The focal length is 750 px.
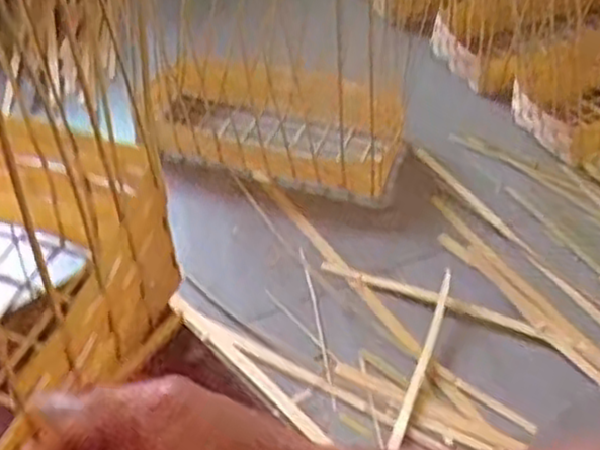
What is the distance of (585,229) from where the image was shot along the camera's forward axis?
112.8cm

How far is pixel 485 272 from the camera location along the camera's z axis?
1057mm

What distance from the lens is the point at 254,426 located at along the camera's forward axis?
1.020 ft

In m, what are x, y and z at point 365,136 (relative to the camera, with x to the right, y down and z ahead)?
(0.112, -0.151, 1.281)

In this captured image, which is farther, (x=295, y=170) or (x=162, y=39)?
(x=162, y=39)

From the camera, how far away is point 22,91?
1.436 meters

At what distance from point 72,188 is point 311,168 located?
0.652 meters

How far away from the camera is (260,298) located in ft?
3.405

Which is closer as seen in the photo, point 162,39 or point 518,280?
point 518,280

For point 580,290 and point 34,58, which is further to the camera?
point 34,58

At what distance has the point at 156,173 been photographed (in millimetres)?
469

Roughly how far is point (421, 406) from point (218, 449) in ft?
2.063

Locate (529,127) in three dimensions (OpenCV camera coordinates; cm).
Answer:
(38.4, -16.3, 126.9)

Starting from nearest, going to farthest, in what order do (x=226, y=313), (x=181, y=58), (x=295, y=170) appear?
(x=226, y=313) → (x=295, y=170) → (x=181, y=58)

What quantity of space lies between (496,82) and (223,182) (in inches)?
20.07

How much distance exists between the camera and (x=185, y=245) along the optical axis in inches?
44.22

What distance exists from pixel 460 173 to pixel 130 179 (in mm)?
815

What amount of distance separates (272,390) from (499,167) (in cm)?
56.9

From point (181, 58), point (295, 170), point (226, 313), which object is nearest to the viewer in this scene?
point (226, 313)

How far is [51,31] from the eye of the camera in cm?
146.5

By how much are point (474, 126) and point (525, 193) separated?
175mm

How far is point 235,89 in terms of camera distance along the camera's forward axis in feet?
4.396

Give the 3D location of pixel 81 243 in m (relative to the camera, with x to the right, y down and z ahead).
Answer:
(-0.167, 0.014, 0.571)
